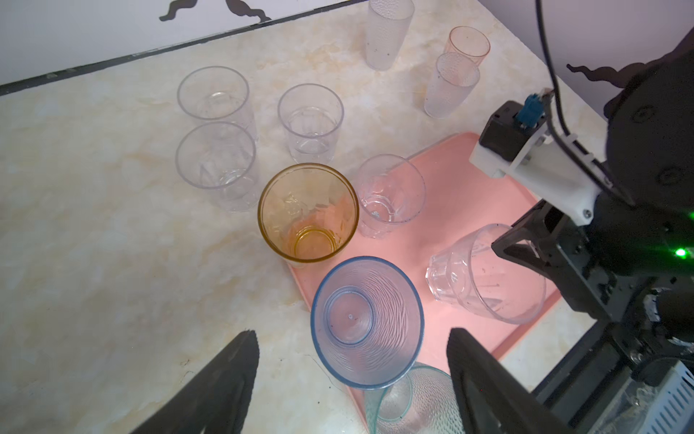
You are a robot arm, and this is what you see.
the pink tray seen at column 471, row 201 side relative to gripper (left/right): Right
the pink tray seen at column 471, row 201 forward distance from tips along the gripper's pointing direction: 285 mm
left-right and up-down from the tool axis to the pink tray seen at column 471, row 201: 195 mm right, 78 mm down
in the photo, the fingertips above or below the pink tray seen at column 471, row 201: Below
